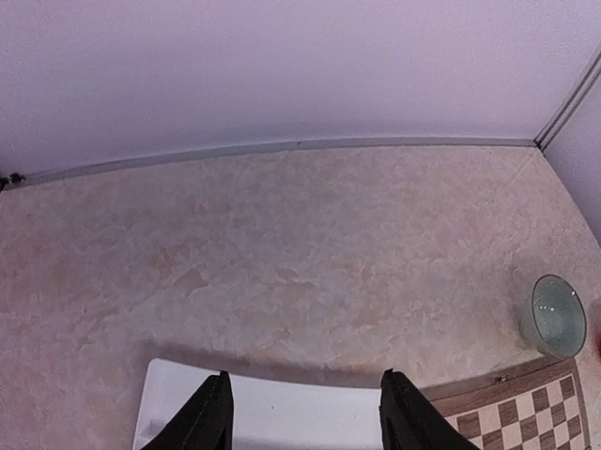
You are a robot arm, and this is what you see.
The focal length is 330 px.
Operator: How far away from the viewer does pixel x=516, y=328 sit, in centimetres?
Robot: 38.4 cm
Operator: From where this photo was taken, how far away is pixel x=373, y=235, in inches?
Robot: 17.1 in
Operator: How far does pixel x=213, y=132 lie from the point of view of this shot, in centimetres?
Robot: 48.5 cm
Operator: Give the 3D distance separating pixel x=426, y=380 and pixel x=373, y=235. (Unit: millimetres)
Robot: 198 mm
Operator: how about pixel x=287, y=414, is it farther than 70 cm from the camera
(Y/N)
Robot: N
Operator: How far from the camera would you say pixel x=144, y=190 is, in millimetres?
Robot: 422 mm
